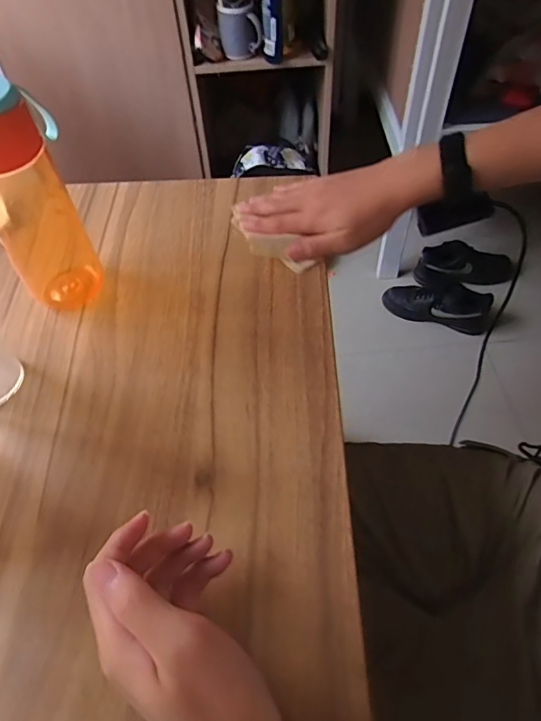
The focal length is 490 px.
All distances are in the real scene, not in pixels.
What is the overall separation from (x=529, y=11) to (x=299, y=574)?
155.2cm

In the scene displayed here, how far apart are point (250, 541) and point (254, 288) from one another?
0.798ft

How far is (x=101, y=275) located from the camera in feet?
1.63

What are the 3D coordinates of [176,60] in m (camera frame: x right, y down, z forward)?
(-0.223, -0.710, 1.168)

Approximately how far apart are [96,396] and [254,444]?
0.14 m

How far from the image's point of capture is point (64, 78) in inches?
47.44

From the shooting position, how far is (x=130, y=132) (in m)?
1.32

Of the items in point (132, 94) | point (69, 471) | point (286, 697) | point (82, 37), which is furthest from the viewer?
point (132, 94)

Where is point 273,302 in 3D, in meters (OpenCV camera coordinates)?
(0.003, -0.055, 0.473)

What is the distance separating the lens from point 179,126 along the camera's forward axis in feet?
4.30

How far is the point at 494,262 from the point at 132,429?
1.37 metres

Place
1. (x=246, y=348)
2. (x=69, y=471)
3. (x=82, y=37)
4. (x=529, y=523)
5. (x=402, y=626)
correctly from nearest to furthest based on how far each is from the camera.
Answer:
1. (x=69, y=471)
2. (x=246, y=348)
3. (x=529, y=523)
4. (x=402, y=626)
5. (x=82, y=37)

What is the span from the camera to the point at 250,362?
1.413 ft

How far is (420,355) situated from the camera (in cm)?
138.1

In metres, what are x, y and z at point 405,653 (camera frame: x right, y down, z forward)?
(0.154, 0.334, 0.563)

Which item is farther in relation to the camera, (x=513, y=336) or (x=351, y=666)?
(x=513, y=336)

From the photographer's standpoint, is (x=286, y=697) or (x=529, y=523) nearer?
(x=286, y=697)

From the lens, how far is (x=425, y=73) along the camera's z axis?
1.07m

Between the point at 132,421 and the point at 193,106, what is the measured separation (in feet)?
3.65

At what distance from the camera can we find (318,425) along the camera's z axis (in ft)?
1.29

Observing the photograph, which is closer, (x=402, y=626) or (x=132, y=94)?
(x=402, y=626)

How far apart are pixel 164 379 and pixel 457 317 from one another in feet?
3.73

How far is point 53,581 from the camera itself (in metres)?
0.34
